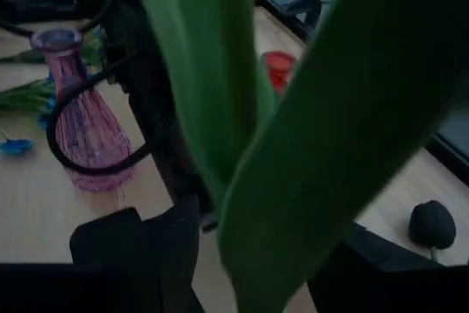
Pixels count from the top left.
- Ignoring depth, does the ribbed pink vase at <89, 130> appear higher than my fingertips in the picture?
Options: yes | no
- yes
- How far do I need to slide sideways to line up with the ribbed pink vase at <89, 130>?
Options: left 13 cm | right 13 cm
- left 13 cm
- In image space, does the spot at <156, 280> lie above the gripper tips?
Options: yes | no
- no
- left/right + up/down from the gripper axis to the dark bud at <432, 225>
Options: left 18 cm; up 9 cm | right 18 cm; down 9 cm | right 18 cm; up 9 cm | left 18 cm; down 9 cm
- right 18 cm; down 9 cm
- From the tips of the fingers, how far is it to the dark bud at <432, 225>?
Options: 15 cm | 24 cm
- 24 cm
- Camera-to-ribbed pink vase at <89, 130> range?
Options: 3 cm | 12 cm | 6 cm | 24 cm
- 24 cm
